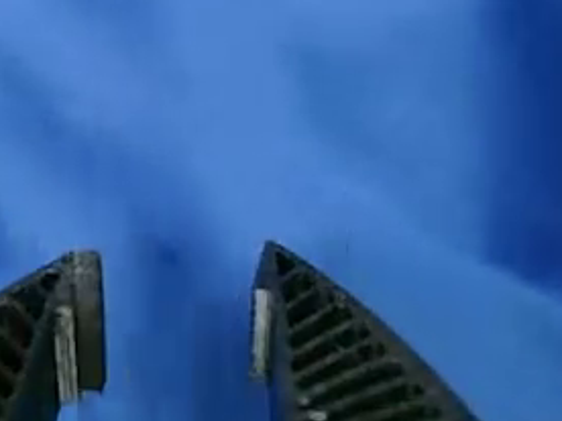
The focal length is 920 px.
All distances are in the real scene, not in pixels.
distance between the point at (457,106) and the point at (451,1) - 0.020 m.
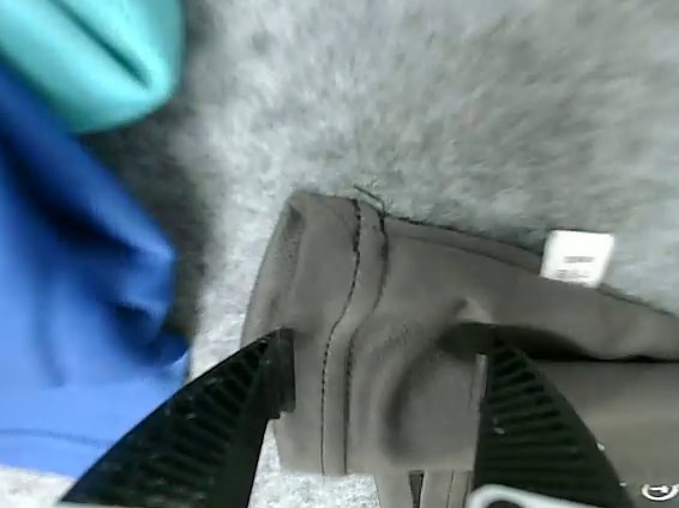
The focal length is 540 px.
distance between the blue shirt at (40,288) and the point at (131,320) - 0.020 m.
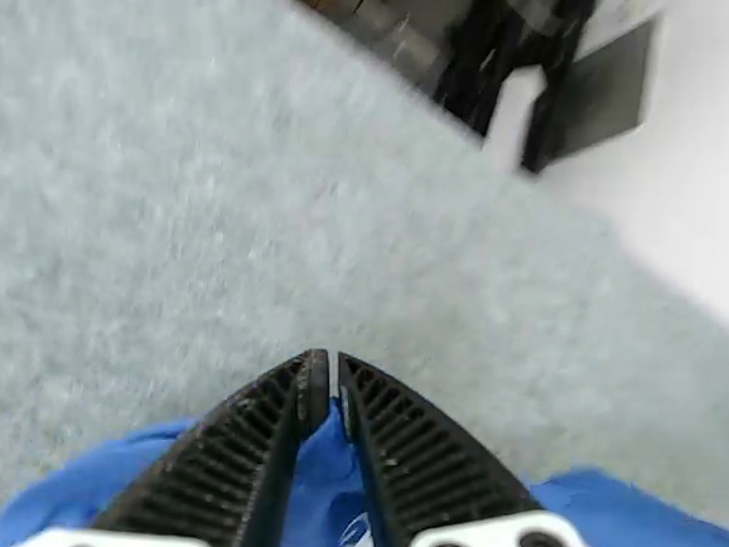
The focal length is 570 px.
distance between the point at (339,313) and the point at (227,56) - 0.162 m.
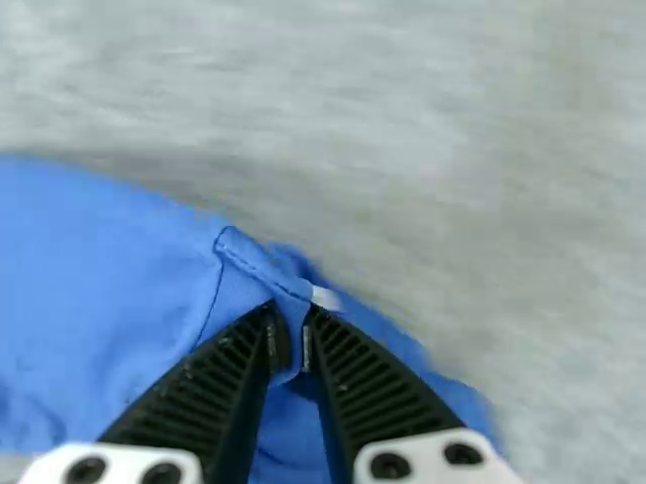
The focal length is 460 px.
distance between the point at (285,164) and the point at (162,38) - 0.054 m.
